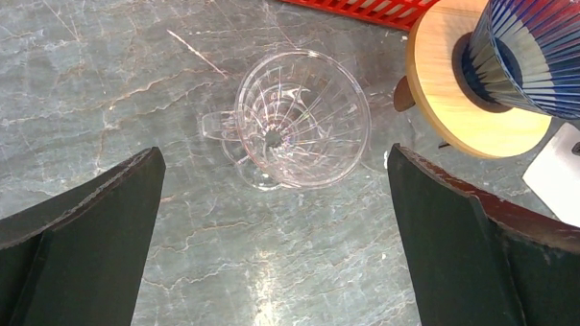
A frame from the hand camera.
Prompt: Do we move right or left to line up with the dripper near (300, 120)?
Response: Right

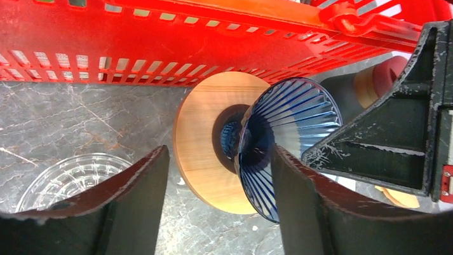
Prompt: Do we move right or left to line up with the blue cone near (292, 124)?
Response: Right

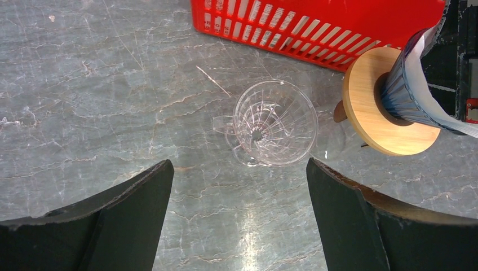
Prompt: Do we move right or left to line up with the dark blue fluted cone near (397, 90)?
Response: Right

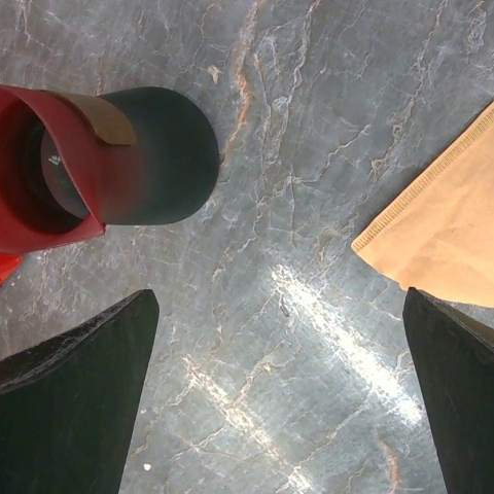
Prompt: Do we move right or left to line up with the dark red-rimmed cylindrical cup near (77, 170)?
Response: Left

